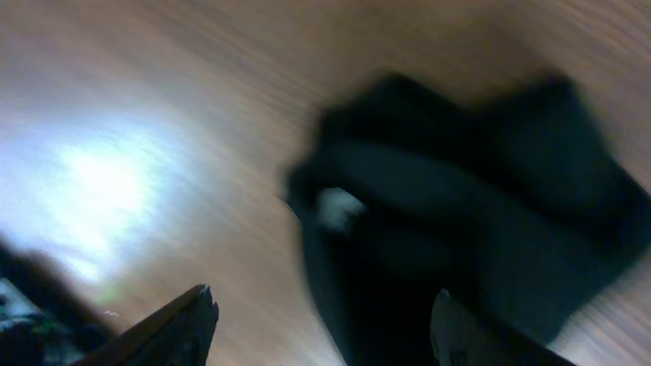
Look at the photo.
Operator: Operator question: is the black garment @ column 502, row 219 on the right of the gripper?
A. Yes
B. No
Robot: A. Yes
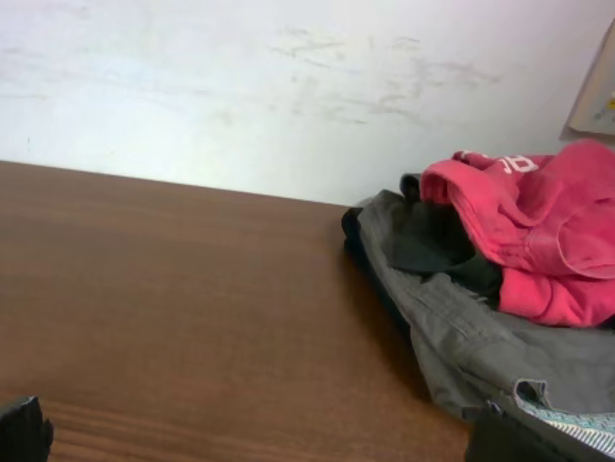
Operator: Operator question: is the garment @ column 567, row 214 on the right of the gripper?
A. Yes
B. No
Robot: A. Yes
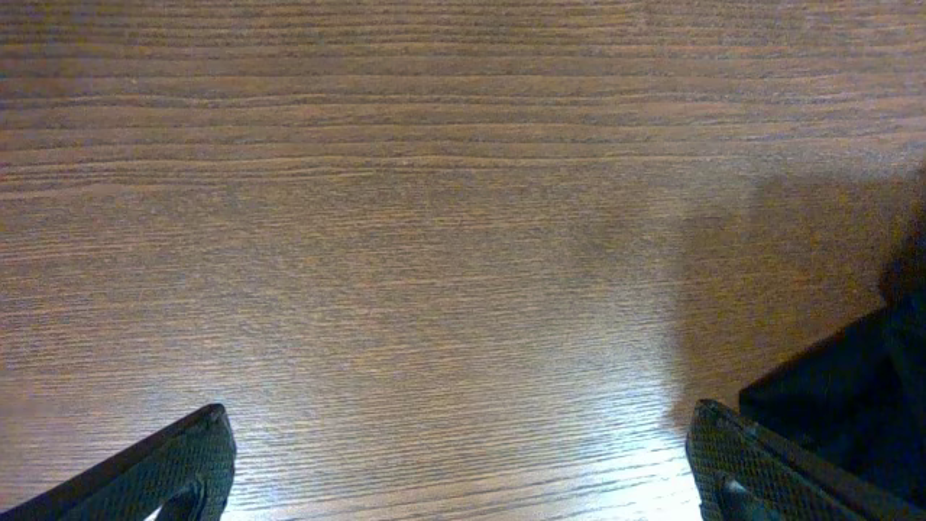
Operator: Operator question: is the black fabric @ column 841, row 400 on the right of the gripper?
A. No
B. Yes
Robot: B. Yes
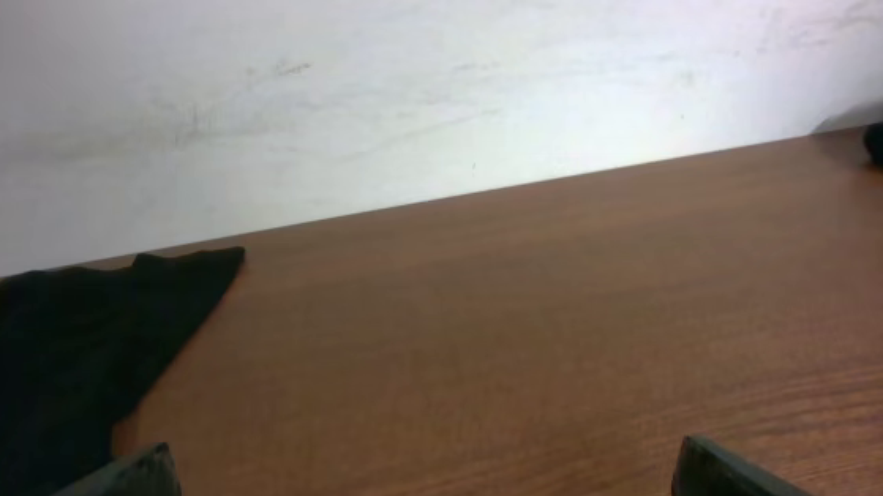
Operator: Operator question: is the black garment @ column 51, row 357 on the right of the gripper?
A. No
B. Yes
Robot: A. No
